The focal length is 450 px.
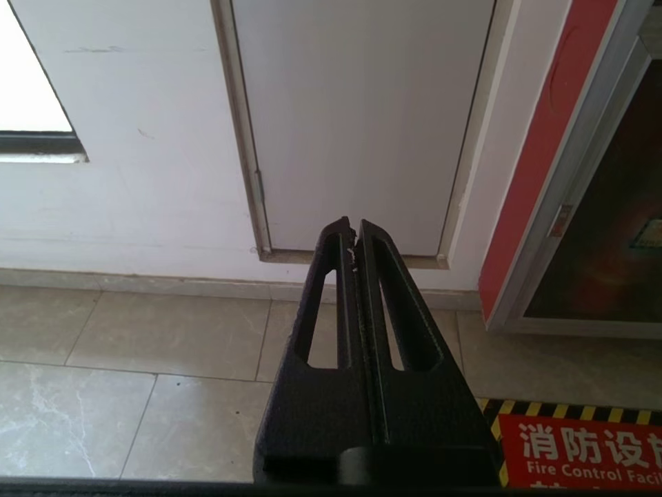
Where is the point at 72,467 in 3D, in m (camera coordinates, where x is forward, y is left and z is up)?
(1.156, 0.684, -0.578)

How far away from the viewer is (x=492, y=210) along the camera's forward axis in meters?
1.162

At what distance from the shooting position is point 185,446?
1187mm

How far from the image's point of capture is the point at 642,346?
53.67 inches

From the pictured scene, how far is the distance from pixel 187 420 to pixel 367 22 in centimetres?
108.9

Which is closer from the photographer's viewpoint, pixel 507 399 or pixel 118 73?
pixel 118 73

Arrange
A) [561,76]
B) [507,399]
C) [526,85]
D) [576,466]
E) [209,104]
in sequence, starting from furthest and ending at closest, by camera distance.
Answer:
[507,399]
[576,466]
[209,104]
[526,85]
[561,76]

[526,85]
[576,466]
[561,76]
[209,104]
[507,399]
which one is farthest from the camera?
[507,399]

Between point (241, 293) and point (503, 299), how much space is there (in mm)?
804

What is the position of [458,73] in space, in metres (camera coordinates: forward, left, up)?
(0.951, -0.264, 0.365)

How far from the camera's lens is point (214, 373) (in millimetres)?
1330

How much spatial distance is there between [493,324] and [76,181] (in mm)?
1185

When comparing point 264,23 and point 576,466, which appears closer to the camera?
point 264,23

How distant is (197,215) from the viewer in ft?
4.130

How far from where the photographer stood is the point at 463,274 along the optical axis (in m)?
1.350

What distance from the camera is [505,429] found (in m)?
1.209

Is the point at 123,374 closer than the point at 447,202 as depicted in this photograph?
No

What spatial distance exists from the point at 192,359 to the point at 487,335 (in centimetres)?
90.6

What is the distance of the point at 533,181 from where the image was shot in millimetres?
947

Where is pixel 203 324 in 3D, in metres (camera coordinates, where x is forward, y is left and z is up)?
(1.442, 0.413, -0.245)

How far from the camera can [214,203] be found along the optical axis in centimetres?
122.4

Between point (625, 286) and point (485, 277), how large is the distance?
1.060 ft

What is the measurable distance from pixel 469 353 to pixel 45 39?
133.1 centimetres
